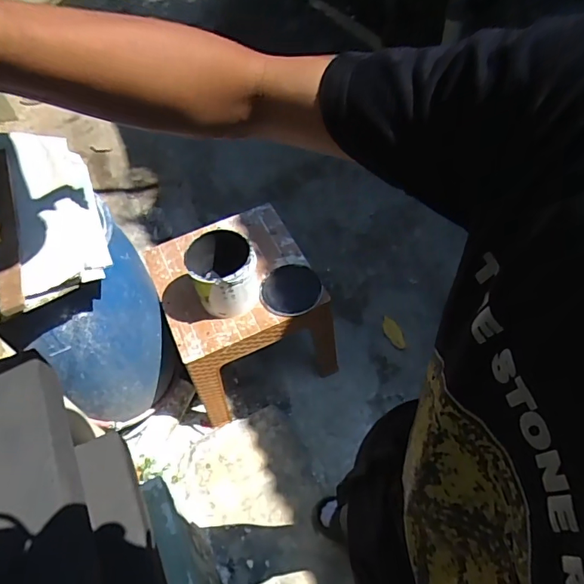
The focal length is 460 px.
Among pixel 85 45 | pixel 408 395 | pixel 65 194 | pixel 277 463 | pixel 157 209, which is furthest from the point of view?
pixel 157 209

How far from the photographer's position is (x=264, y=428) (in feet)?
5.067

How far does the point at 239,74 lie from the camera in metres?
0.337

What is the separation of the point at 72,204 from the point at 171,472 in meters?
0.901

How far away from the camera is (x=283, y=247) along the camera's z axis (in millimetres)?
1524

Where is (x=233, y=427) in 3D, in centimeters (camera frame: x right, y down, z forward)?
(-19.8, 46.3, 158.0)

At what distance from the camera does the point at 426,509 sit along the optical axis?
0.358 metres

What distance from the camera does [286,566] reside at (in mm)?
1354

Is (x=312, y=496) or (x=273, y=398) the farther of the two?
(x=273, y=398)

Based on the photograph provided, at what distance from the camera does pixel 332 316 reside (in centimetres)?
192.4

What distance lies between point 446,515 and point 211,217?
2.316m

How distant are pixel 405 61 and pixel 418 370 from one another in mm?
1575

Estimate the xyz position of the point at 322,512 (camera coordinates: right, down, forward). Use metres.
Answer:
(0.091, 0.667, 1.402)

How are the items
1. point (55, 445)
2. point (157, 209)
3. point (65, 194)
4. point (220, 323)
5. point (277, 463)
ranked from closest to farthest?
point (55, 445), point (65, 194), point (220, 323), point (277, 463), point (157, 209)

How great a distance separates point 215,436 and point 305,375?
1.322 ft

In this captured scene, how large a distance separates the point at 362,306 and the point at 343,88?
66.17 inches

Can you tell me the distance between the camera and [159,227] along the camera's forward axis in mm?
2332

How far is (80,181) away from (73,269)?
1.004 ft

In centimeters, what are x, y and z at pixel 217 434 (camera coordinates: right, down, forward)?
(-25.0, 47.9, 156.0)

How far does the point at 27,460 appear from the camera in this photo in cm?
47.4

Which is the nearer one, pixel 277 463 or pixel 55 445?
pixel 55 445

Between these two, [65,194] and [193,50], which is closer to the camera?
[193,50]

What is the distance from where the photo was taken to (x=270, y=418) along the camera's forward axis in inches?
62.07
